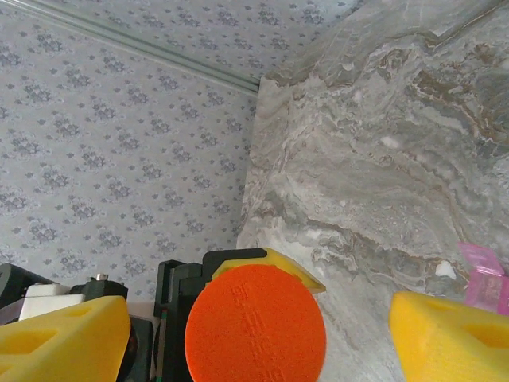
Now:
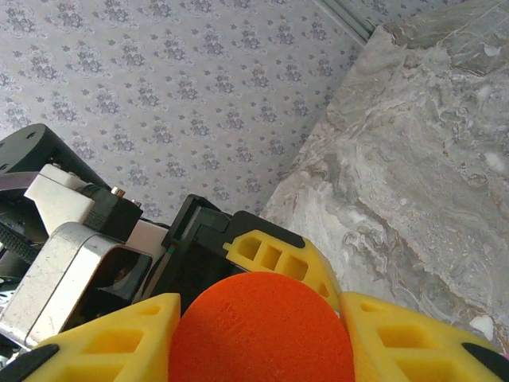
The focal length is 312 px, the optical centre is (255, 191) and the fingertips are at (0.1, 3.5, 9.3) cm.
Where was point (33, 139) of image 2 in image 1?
[3, 278]
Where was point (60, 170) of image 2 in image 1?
[44, 285]
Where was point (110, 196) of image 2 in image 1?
[98, 283]
